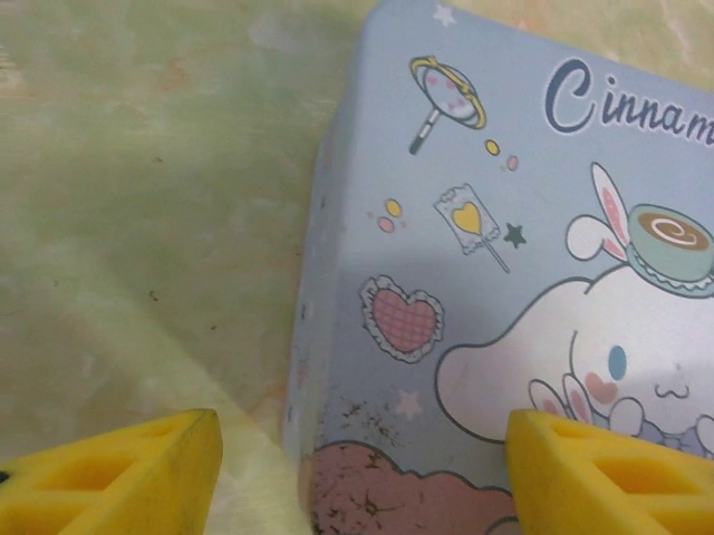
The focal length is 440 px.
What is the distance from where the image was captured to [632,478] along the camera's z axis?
71mm

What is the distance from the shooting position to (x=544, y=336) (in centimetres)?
10.0

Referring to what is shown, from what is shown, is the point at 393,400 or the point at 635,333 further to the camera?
the point at 635,333

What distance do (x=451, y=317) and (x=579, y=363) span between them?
3.5cm

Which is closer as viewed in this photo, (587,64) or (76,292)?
(587,64)

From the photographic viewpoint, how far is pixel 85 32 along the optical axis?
155 millimetres

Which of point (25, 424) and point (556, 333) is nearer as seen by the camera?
point (556, 333)

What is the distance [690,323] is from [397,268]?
83mm

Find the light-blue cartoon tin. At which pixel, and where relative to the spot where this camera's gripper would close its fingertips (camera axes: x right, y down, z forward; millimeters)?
(502, 256), offset (32, -32, 5)

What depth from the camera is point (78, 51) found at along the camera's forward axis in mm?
153

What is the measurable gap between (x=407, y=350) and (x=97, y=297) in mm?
109

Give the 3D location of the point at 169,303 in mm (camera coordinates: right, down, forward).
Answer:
(-64, 12, 148)

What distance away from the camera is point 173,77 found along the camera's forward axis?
6.34 inches

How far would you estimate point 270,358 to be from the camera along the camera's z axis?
6.09 inches

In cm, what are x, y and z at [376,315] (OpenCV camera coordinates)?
(0.4, 1.0, 8.9)

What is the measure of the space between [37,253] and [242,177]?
71 mm

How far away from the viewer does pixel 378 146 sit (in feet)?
0.314

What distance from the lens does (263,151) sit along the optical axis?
16.6 centimetres
